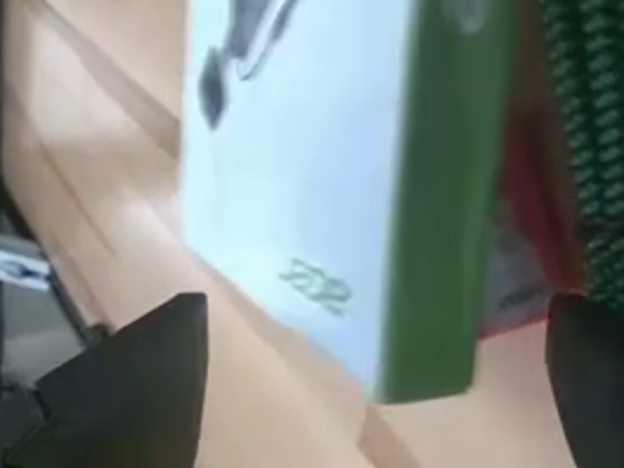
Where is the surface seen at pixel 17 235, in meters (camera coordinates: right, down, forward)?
(-0.189, 0.000, 0.488)

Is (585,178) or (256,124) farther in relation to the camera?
(256,124)

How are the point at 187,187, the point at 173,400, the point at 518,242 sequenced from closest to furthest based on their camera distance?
the point at 173,400
the point at 518,242
the point at 187,187

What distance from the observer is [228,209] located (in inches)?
5.69

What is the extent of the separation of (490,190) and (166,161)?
20.2 centimetres

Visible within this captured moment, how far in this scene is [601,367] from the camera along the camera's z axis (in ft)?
0.30

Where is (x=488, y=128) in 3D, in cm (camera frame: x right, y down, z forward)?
(2.3, -1.4, 9.8)

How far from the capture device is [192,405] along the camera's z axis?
0.317 feet

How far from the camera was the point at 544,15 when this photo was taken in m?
0.10

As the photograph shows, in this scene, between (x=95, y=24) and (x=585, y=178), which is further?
(x=95, y=24)

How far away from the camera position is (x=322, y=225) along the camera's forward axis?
11.3 centimetres

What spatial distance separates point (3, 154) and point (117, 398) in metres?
0.47

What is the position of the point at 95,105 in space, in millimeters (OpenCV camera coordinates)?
(-98, -58, 342)

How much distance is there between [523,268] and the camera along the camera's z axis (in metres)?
0.14

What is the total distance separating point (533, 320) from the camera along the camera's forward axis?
5.25 inches

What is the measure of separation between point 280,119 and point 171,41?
0.526 feet

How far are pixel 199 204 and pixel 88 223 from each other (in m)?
0.23

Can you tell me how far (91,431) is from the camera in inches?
2.61

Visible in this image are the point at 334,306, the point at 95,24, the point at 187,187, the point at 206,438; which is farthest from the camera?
the point at 95,24

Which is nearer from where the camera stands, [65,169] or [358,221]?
[358,221]

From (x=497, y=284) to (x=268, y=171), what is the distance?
0.04 meters

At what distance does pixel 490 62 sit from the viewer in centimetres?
9.6
